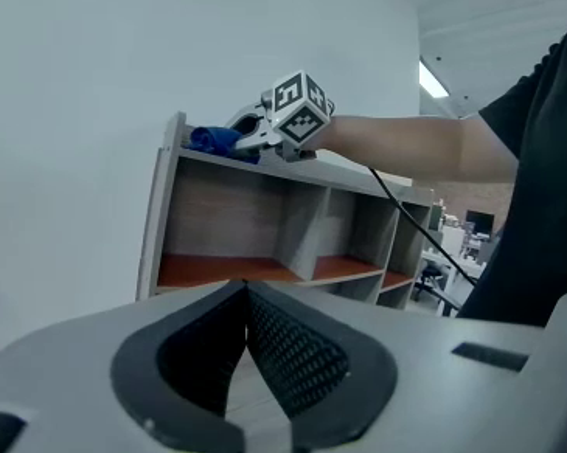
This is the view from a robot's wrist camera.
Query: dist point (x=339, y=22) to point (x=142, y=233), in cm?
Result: 81.5
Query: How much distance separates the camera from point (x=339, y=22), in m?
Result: 0.559
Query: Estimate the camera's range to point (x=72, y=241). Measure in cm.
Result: 34.3
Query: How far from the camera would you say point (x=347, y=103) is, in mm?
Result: 642
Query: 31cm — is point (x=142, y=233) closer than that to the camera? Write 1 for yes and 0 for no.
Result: 0
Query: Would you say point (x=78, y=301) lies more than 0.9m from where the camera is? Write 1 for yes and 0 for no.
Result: 0
